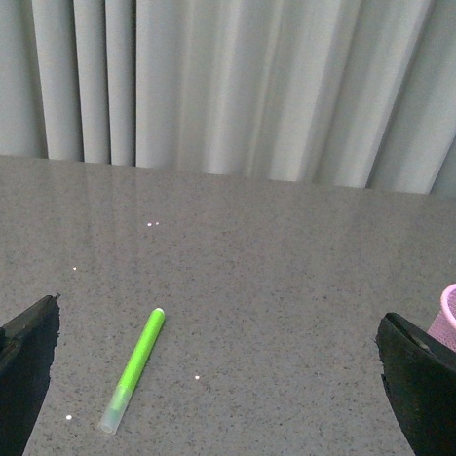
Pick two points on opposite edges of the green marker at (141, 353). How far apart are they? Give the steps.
Actual size ~ 13.0 cm
Endpoints: (105, 432), (162, 309)
Apparent size = sqrt((162 - 105)**2 + (432 - 309)**2) = 136 px
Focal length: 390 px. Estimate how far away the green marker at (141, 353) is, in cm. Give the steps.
Distance from the camera = focal length * actual size / apparent size = 390 * 13.0 / 136 = 37.3 cm
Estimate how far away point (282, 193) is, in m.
0.67
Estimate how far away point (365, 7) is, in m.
0.57
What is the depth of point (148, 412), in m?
0.32
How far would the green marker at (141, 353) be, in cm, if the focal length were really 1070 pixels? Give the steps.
Distance from the camera = focal length * actual size / apparent size = 1070 * 13.0 / 136 = 102.3 cm
